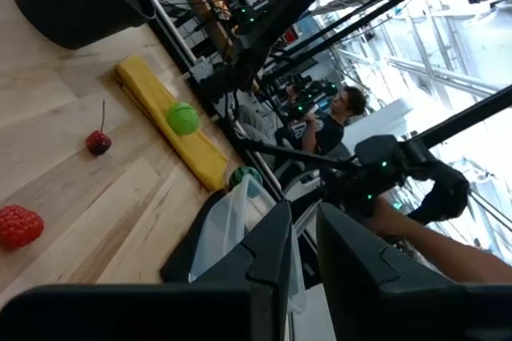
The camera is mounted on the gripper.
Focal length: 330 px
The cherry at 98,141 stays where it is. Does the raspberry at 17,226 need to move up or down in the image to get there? Up.
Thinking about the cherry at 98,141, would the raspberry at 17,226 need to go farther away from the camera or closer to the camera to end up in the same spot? Farther.
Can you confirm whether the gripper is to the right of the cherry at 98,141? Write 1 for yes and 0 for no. 1
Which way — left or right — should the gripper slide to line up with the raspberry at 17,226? Left.
